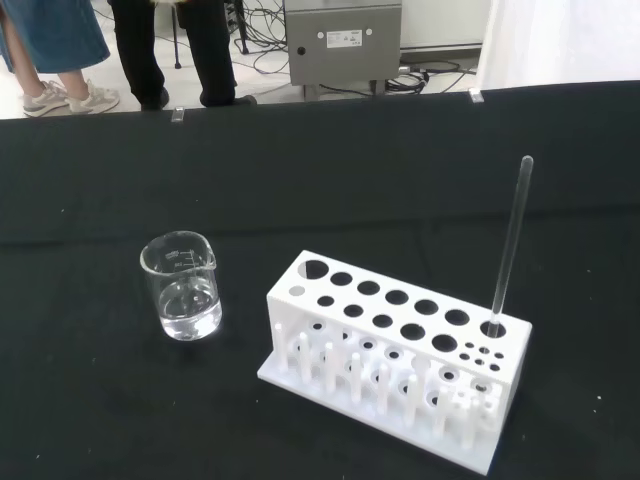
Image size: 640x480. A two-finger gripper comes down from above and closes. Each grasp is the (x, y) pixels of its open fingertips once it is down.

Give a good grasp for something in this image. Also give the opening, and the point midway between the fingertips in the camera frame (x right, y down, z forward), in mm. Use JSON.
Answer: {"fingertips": [[135, 283], [223, 261]], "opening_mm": 90, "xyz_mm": [-146, 32, 628]}

